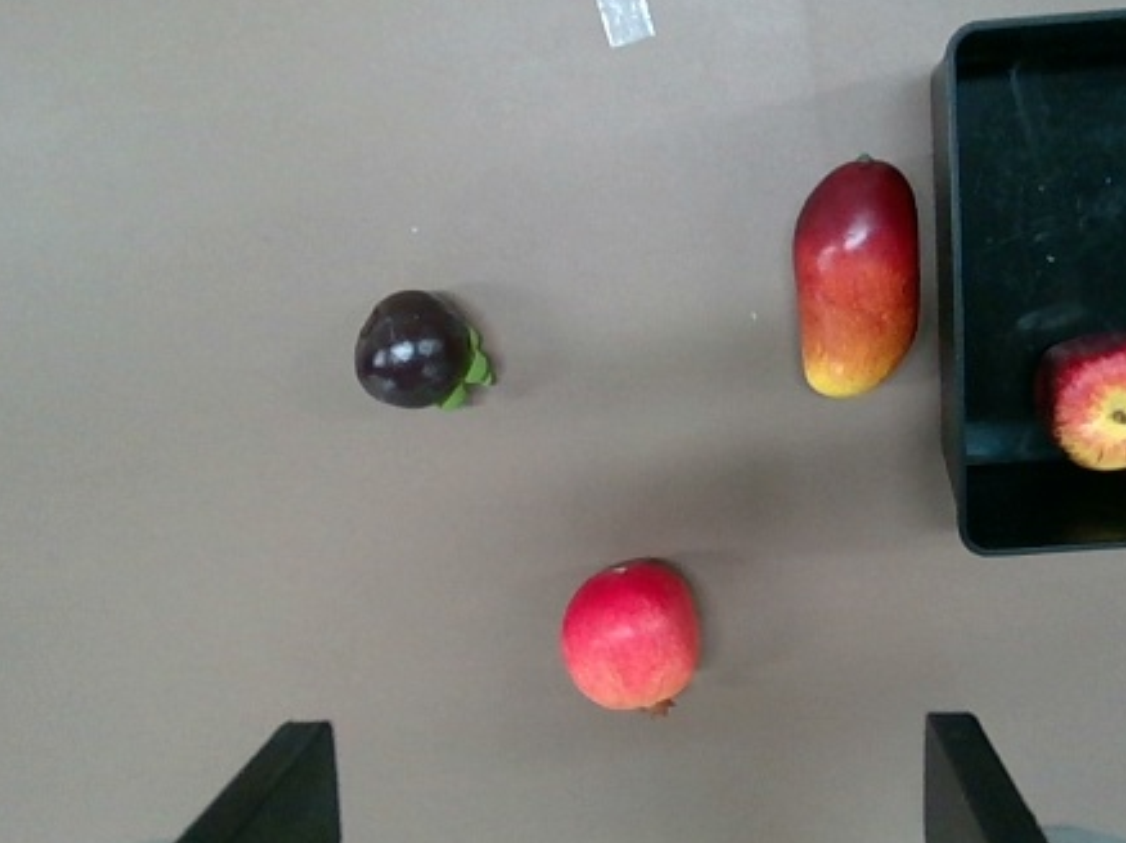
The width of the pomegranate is 3.0 inches.
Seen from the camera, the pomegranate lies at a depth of 20.8 inches.
